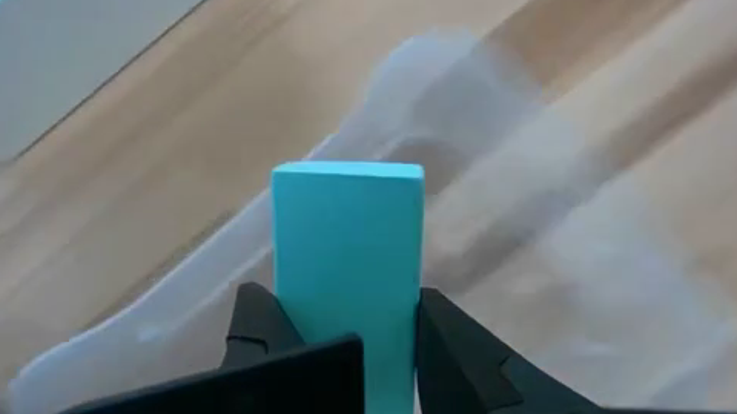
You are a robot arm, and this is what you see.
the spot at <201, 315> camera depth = 23.3cm
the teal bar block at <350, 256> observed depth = 9.6cm
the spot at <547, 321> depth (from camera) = 22.1cm
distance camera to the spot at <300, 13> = 23.6cm
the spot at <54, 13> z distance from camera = 18.0cm
